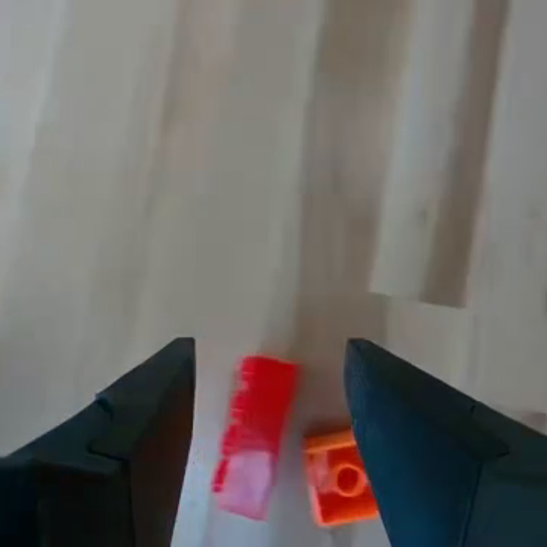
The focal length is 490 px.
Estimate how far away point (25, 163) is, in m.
0.256
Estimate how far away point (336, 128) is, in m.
0.241
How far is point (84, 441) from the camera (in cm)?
6.2
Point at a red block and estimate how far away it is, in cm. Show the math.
Location: (245, 479)
Opposite edges: (236, 513), (271, 359)
Size in pixels = √((271 - 236)² + (513 - 359)²) = 158 px
True size ≈ 6.8 cm
Depth = focal length · true size / size in pixels = 490 · 6.8 / 158 = 21.1 cm
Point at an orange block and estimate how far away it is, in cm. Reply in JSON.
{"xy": [342, 496], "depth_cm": 21.2}
